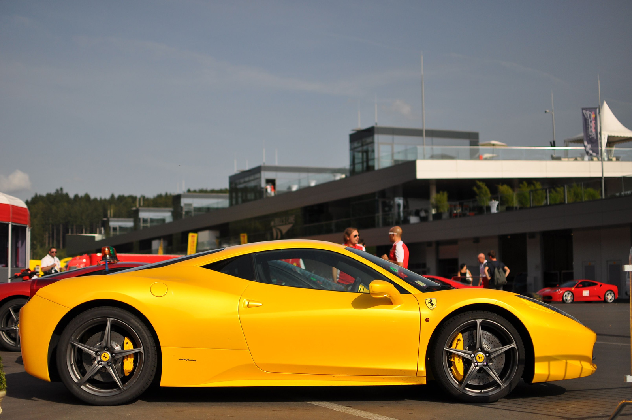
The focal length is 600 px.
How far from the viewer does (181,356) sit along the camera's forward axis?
472 cm

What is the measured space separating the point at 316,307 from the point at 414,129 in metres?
43.8

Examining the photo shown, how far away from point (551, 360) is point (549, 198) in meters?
27.7

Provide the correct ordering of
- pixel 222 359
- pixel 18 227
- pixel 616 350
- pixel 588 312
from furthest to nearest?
1. pixel 588 312
2. pixel 18 227
3. pixel 616 350
4. pixel 222 359

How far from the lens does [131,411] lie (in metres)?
4.61

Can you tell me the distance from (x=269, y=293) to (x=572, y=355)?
2.46 metres

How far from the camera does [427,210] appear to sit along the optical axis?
37.2 meters

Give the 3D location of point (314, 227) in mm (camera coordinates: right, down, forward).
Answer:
(-136, 1329, 46031)

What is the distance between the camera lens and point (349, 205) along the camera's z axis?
44750mm

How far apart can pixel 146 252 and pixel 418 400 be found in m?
73.8

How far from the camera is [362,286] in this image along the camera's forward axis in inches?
193

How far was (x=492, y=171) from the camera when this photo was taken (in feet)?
123

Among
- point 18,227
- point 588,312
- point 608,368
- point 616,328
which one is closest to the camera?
point 608,368

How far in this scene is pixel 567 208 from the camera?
96.8 ft

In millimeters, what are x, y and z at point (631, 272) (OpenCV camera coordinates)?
(2050, 406, 3912)

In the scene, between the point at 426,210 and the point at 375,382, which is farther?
the point at 426,210

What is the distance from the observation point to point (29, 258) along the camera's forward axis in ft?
48.9

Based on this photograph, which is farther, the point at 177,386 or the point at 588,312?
the point at 588,312

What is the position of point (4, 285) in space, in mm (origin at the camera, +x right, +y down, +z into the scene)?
(-4413, 1065, 8539)

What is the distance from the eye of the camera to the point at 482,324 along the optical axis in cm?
481

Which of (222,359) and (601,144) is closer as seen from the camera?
(222,359)

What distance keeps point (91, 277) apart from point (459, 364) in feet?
10.3

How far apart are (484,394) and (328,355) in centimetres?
127
